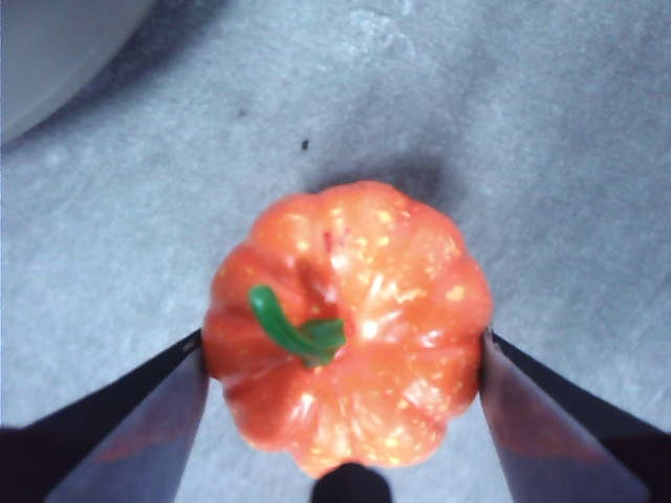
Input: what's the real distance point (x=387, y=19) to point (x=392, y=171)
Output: 0.052 m.
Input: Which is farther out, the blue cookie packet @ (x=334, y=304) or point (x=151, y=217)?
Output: Not in view.
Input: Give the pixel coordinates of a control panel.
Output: Control panel not visible.
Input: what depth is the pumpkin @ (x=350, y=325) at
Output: 0.115 m.
